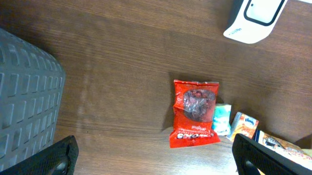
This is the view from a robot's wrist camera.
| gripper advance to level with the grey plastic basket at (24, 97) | 4.1 inches |
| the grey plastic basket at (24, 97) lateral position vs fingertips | left 6.7 inches |
